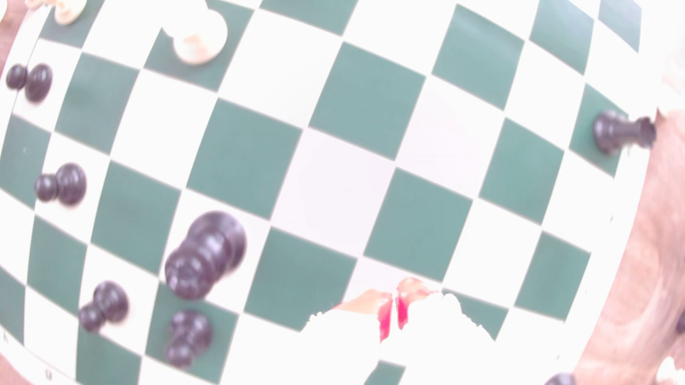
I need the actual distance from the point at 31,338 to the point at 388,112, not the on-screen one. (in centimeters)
about 20.9 centimeters
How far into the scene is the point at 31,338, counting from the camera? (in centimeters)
about 14.8 centimeters
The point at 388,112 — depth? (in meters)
about 0.166 meters
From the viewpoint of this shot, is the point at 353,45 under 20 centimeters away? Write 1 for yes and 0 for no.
1
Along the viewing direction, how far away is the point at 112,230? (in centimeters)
about 15.4 centimeters
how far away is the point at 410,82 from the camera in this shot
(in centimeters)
about 16.6 centimeters
